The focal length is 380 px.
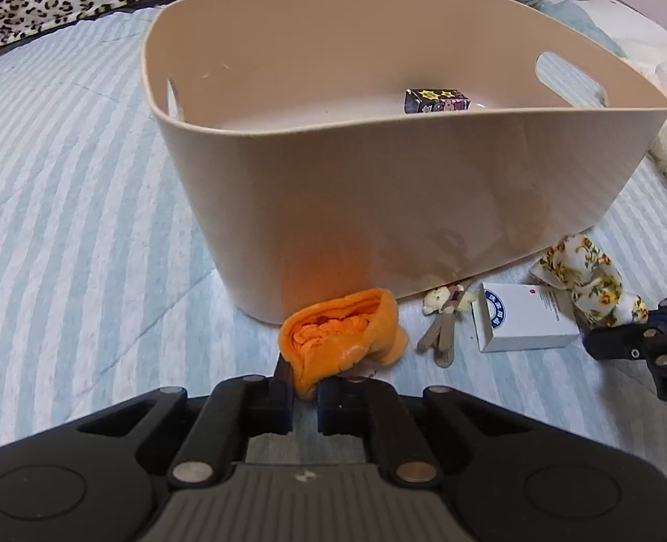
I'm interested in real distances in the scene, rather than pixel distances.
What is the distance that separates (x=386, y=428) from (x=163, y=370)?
0.121 metres

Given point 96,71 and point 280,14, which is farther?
point 96,71

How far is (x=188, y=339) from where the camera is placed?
0.168 metres

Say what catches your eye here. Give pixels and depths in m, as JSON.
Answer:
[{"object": "beige plastic basket", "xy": [407, 181], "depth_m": 0.109}, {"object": "orange cloth", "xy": [341, 334], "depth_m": 0.129}, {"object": "small dark box", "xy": [435, 100], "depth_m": 0.280}, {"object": "small bear charm", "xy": [442, 316], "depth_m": 0.176}, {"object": "scrunchie", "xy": [585, 272], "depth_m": 0.154}]

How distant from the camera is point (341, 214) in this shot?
0.113 meters

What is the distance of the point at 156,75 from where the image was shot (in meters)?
0.125

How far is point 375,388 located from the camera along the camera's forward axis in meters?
0.100

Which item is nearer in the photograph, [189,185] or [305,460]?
[189,185]

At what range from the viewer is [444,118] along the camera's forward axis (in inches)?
3.59

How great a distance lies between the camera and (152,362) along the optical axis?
159 millimetres

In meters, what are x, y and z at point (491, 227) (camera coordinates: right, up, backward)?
(0.067, 0.018, -0.152)

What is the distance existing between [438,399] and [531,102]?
0.965ft

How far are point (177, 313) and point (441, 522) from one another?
0.159 metres

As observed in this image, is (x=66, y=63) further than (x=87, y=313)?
Yes

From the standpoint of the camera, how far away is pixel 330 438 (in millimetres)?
148

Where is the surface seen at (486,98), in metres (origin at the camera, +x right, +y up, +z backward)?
(0.144, 0.159, -0.308)

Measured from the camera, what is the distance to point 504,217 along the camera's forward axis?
0.149 m

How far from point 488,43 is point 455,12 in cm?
4.2
